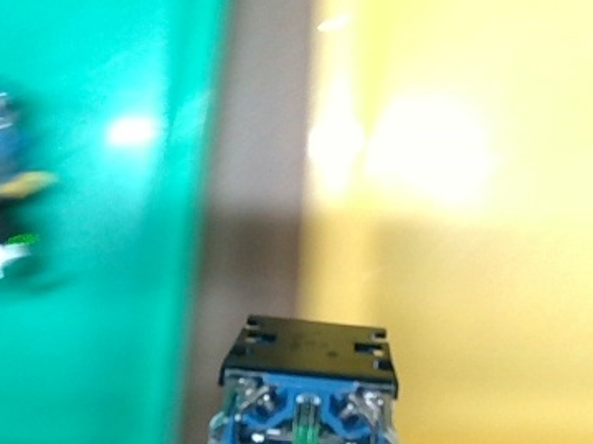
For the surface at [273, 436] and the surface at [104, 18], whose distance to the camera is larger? the surface at [104, 18]
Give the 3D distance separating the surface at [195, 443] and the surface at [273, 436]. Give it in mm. about 155 millimeters
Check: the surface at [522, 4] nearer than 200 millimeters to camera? no
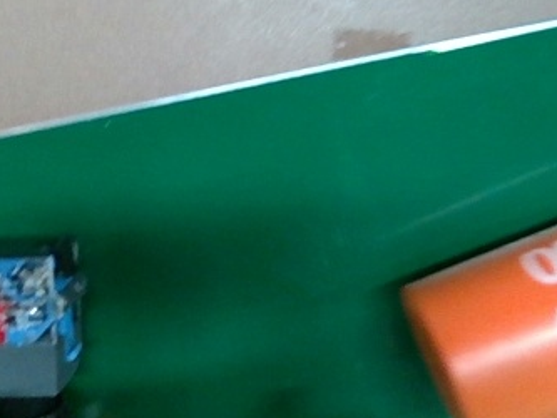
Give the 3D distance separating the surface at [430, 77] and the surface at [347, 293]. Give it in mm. about 65 millimeters
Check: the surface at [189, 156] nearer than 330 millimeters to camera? yes
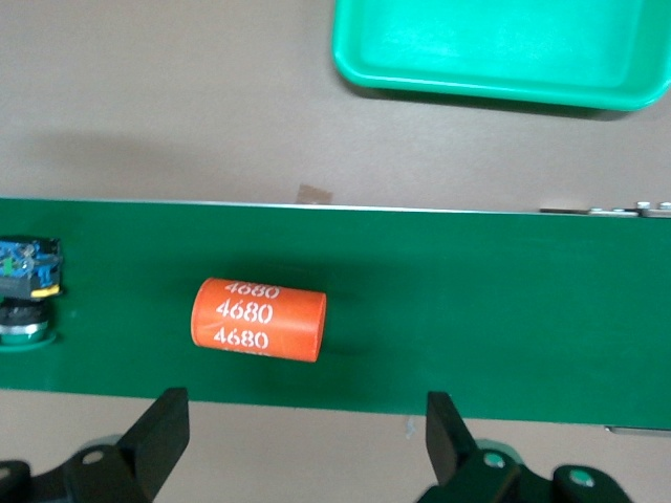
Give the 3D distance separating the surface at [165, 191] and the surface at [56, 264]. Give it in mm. about 104 millimeters
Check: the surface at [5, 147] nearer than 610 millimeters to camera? yes
